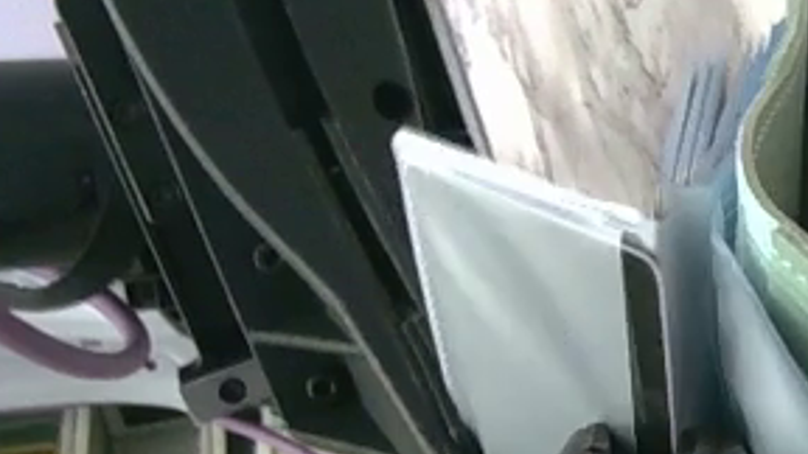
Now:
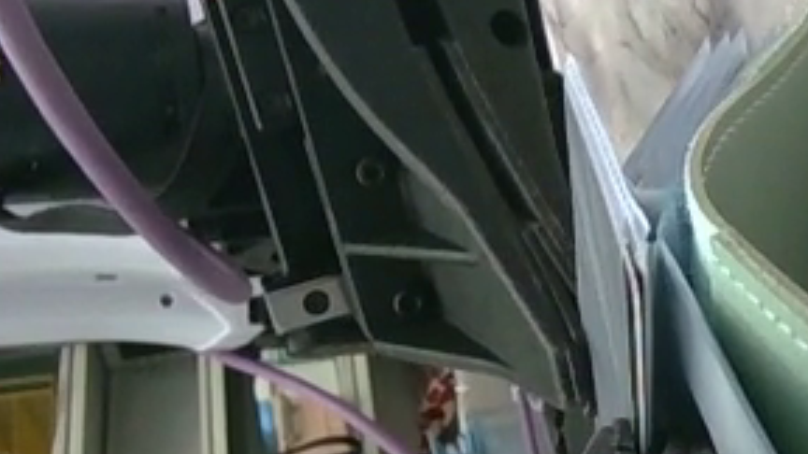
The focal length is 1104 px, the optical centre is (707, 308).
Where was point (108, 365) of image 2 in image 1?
[110, 432]
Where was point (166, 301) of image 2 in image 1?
[152, 366]
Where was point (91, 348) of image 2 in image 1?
[93, 413]
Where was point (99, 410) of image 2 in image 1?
out of view
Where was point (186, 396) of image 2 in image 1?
out of view
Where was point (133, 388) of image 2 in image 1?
out of view
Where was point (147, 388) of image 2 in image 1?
out of view
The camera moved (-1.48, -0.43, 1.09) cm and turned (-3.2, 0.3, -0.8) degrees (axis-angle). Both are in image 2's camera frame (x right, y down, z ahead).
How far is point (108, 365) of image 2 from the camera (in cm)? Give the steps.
Same point in image 1: (110, 432)
Lens distortion: small
With the camera's turn undone = (110, 432) rotated by (3.2, -0.3, 0.8) degrees = (104, 362)
Disparity in x = 104 − 108 = -4 px, too small to triangulate
Depth by eye ≈ 286.3 cm
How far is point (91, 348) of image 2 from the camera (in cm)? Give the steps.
Same point in image 1: (93, 413)
Lens distortion: small
With the camera's turn undone = (93, 413) rotated by (3.2, -0.3, 0.8) degrees = (87, 343)
Disparity in y = 343 − 348 = -5 px, too small to triangulate
Depth by eye ≈ 279.8 cm
